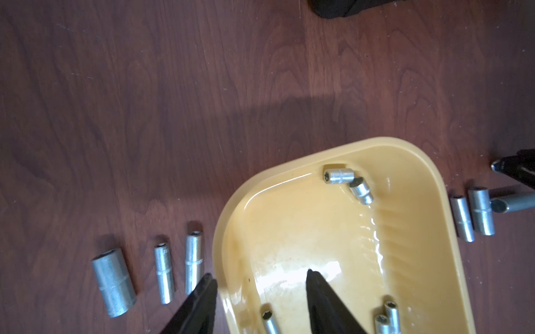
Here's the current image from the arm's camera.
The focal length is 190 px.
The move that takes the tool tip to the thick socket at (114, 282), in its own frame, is 12 centimeters to the left, 6 centimeters down and 3 centimeters forward.
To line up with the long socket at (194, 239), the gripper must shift left.
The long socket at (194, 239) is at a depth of 16 centimeters.
